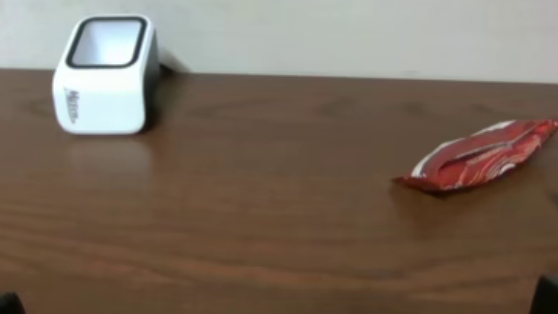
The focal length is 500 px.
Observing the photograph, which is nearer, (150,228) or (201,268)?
(201,268)

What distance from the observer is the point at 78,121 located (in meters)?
0.480

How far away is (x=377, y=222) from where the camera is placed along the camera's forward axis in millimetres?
374

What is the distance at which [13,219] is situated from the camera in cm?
37.9

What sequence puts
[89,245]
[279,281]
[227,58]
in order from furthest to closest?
[227,58] > [89,245] > [279,281]

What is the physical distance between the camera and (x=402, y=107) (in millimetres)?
539

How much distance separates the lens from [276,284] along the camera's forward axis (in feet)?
1.060

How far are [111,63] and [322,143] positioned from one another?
0.720ft

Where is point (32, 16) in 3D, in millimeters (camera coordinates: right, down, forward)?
(-302, -173, 599)

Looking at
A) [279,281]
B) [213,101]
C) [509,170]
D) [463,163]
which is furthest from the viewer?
[213,101]

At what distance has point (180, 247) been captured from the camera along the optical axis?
35.3 cm

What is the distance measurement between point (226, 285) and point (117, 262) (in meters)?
0.080

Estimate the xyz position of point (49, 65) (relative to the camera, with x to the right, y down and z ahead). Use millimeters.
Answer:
(-296, -119, 633)

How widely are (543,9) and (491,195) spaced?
0.899ft

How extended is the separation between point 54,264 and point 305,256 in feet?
0.567

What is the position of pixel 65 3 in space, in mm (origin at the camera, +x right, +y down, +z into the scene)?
(-257, -185, 588)

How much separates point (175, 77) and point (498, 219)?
0.400m

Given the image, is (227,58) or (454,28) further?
(227,58)

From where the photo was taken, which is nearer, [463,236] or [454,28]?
[463,236]

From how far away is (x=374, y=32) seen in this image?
0.582 meters

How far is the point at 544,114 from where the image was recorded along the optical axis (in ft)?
1.732

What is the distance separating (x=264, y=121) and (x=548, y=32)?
1.121 ft

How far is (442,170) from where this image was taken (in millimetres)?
398
